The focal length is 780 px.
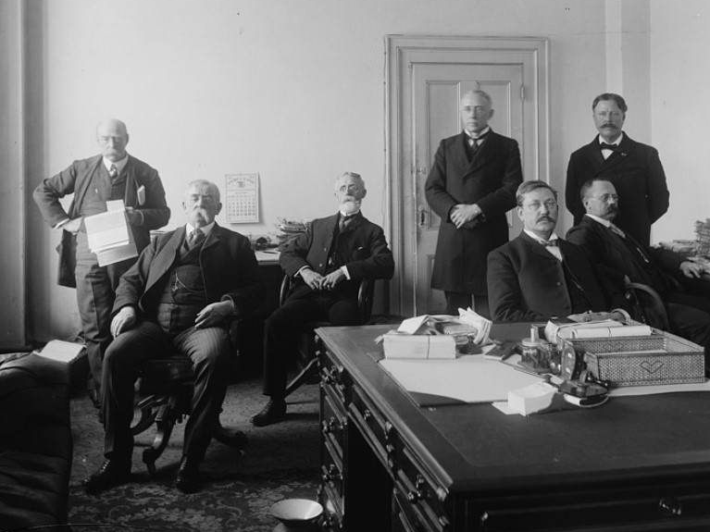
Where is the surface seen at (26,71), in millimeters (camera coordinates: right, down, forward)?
(-1646, -974, 3829)

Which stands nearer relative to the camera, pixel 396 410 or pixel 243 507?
pixel 396 410

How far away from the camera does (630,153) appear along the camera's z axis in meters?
3.62

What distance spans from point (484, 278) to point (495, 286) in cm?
117

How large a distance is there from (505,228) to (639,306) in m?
1.03

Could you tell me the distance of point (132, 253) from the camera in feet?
11.8

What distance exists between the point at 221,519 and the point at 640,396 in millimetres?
1502

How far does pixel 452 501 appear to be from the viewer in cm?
115

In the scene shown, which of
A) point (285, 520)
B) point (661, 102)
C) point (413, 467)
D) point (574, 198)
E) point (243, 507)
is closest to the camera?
point (413, 467)

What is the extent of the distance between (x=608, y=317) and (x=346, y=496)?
833mm

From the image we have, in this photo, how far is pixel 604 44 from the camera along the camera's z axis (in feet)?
14.5

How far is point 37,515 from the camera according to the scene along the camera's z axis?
5.24ft

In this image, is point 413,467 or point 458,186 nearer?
point 413,467

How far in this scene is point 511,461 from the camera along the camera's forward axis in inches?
47.8

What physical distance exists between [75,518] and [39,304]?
1484mm

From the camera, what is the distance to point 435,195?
14.1 feet

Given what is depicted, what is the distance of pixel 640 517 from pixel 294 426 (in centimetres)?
249

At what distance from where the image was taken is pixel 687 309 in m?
3.15

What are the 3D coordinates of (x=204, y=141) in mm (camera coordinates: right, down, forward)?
(-878, -727, 4484)

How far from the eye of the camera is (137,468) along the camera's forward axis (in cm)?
300

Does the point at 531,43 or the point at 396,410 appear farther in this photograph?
the point at 531,43

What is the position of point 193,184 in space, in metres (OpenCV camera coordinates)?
(-0.68, -0.35, 3.26)

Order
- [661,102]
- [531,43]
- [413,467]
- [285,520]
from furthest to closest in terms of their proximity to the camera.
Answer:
[531,43]
[661,102]
[285,520]
[413,467]
